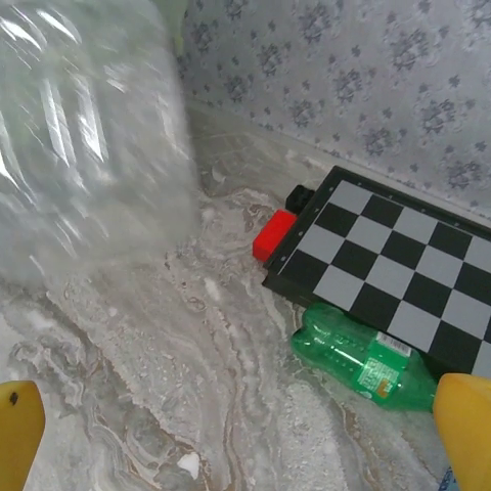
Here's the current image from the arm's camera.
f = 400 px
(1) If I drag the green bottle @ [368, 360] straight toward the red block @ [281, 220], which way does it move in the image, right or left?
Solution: left
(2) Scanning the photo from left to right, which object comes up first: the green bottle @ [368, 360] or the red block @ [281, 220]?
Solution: the red block
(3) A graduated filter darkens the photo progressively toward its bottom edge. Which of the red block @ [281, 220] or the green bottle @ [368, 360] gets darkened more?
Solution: the green bottle
